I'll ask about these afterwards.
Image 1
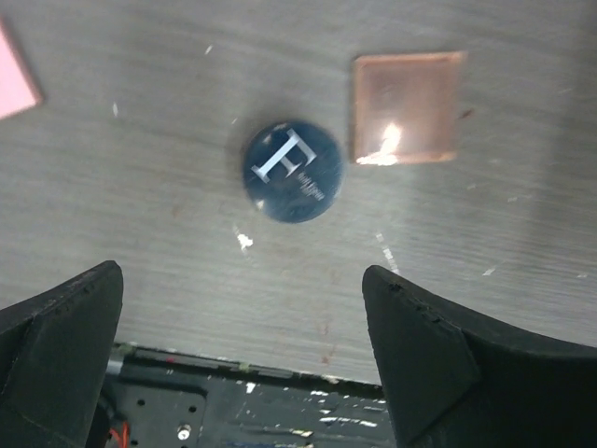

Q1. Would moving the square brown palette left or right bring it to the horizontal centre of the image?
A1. left

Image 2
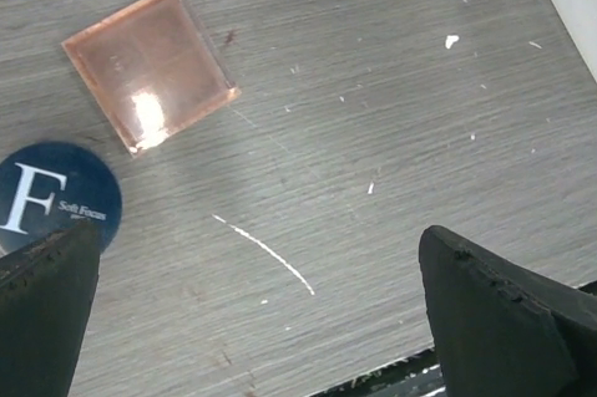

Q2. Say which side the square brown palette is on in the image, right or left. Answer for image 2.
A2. left

